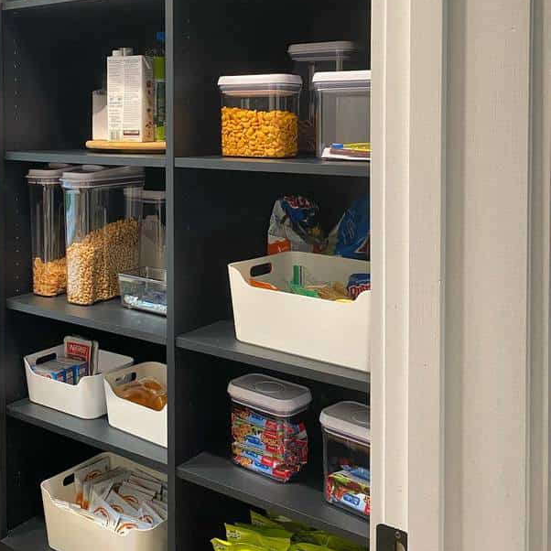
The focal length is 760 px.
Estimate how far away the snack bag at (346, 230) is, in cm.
160.6
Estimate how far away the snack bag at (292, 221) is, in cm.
168.6
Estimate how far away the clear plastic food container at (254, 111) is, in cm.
144.7
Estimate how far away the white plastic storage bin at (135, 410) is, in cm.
166.3
